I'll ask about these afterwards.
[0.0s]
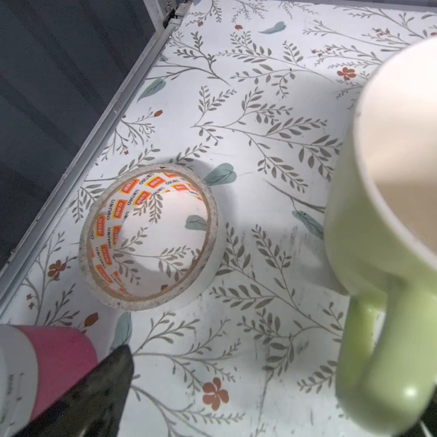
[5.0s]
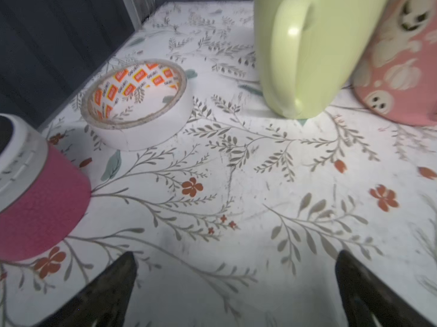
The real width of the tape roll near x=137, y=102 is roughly 80 mm.
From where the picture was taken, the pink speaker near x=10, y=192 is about 95 mm away.
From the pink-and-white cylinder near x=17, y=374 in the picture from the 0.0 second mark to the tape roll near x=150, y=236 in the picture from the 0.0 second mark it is 92 mm.
